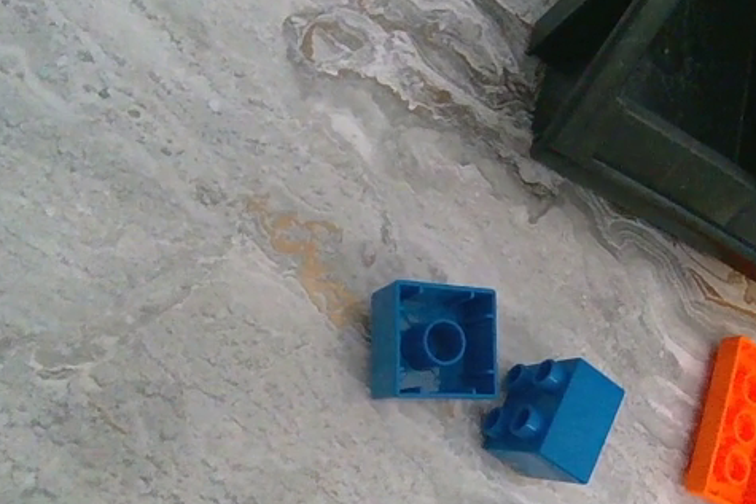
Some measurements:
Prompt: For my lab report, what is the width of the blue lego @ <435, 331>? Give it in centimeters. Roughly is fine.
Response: 4 centimeters

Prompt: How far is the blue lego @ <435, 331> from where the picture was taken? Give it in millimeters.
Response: 178 millimeters

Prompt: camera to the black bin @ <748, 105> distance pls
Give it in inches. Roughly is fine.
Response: 11 inches

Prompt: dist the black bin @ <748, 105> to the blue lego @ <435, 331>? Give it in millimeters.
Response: 195 millimeters

